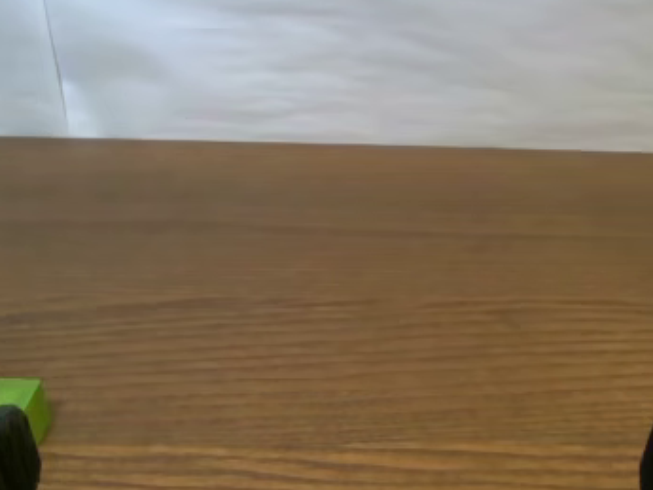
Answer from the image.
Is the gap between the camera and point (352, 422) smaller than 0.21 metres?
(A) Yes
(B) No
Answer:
(B)
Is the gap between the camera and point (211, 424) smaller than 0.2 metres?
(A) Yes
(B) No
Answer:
(B)
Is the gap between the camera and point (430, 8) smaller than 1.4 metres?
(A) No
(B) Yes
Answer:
(B)
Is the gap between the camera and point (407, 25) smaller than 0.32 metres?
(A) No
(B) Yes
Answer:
(A)
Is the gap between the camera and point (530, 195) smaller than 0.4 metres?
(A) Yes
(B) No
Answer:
(B)
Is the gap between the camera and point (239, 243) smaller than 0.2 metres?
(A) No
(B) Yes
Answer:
(A)
